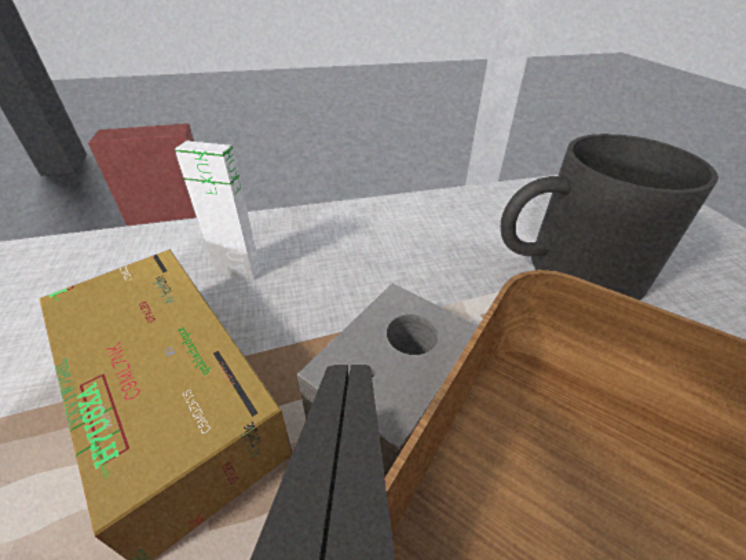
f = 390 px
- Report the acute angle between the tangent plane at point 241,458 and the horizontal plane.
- 90 degrees
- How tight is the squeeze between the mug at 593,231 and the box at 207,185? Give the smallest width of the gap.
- 16.4 centimetres
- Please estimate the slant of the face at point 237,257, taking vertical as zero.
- 0 degrees
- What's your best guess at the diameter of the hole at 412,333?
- 2.5 centimetres
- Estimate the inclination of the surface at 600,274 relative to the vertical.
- 0 degrees
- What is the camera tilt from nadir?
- 47 degrees
